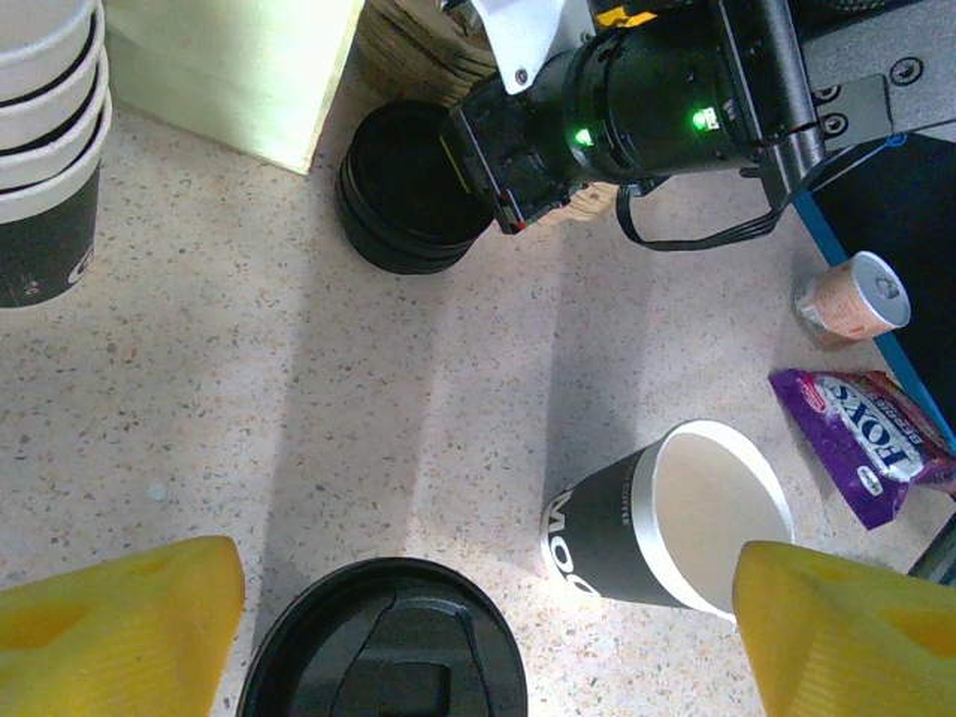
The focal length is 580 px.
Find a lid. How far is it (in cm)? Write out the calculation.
Pixel: (393, 635)
Opposite edges: (266, 637), (513, 637)
Span in the image = 513 - 266 = 247 px
Actual span ≈ 7.5 cm
Distance from the camera = focal length · actual span / span in the image = 580 · 7.5 / 247 = 17.6 cm
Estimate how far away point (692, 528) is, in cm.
25.3
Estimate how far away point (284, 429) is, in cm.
29.4
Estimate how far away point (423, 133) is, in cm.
33.0
